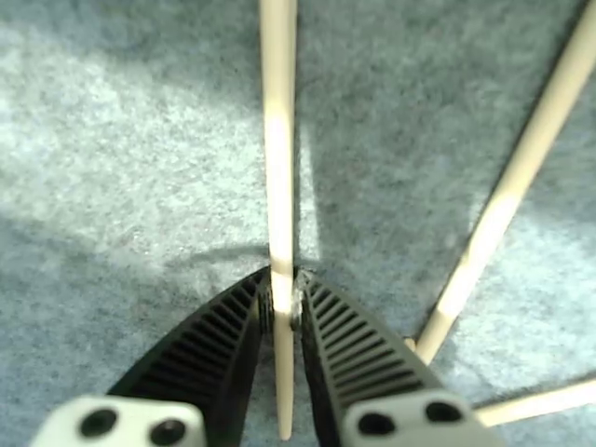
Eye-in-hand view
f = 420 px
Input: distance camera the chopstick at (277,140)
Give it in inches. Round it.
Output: 5
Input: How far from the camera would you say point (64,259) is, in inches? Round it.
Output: 6
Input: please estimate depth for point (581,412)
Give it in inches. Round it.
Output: 7
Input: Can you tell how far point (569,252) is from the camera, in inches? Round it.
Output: 6
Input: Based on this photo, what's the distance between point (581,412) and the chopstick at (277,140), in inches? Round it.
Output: 7
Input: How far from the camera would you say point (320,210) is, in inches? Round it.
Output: 5
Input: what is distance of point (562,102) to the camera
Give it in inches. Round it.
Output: 5
